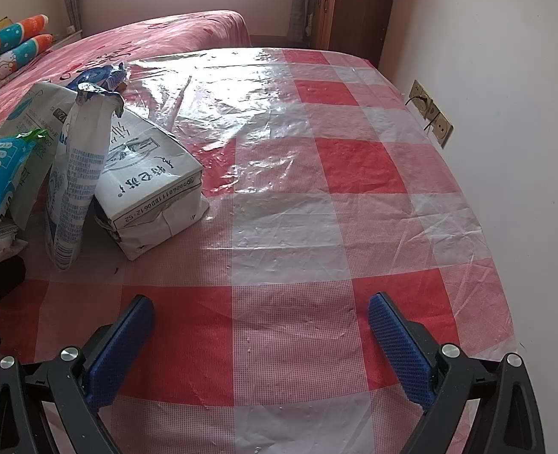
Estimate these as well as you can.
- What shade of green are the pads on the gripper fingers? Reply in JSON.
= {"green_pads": false, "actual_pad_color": "blue"}
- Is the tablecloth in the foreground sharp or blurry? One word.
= Sharp
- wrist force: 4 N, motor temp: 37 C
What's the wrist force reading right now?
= The wrist force sensor reads 4 N.
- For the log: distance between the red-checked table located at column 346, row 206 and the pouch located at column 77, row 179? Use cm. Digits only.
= 14.1
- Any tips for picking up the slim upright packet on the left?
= Pinch gently, avoid tearing the wrapper
